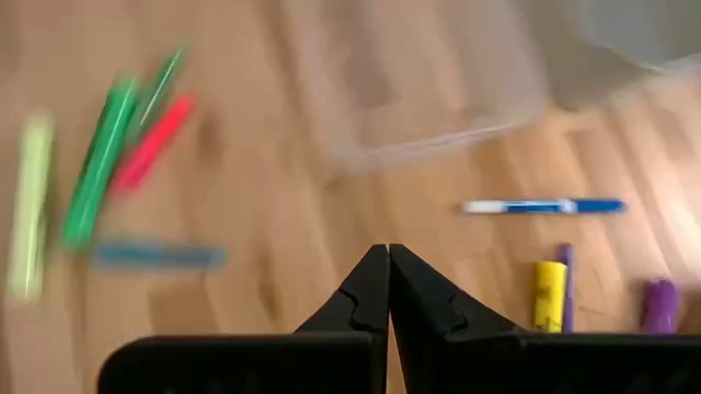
1. Find the real distance, not the image one, between the surface at [21, 208] and the surface at [302, 101]. No need to be exact.
about 21 centimeters
2. The surface at [186, 274] and the blue marker at [542, 206]: distance? No need to be exact.
about 28 centimeters
3. What is the depth value of the surface at [186, 274]? No need to be exact.
about 25 centimeters
4. What depth would a depth sensor at the camera report for the surface at [525, 226]? No need to be exact.
about 29 centimeters
5. Kindly provide the distance between the surface at [104, 219] and the surface at [454, 162]. No need to be exact.
about 27 centimeters
6. 38 centimeters — is the surface at [104, 219] closer than that to the camera? Write 1 for yes and 0 for no.
1
7. Along the viewing direction, how far away is the surface at [104, 130]? No need to be exact.
about 25 centimeters
